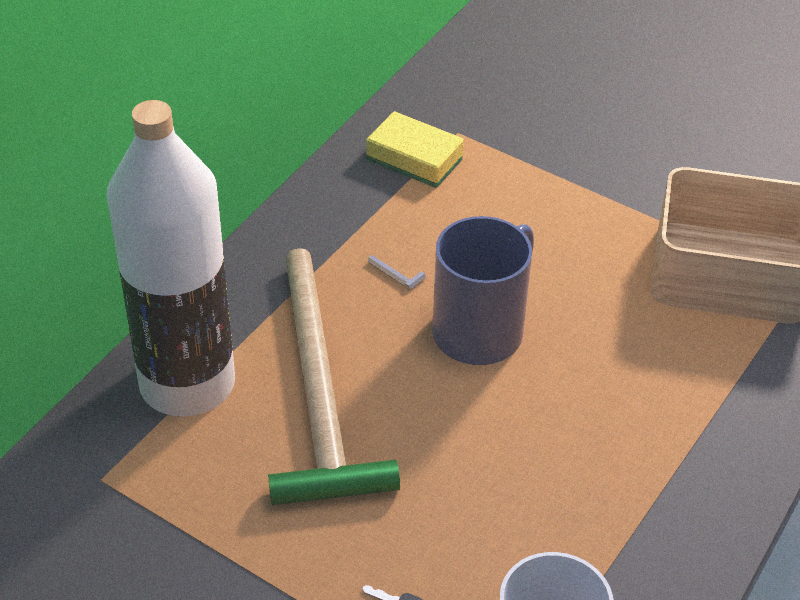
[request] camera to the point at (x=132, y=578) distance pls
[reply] Approx. 3.9 ft.
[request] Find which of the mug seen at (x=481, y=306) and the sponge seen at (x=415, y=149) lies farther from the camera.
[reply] The sponge.
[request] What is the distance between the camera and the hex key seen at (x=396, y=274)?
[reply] Approx. 4.7 ft.
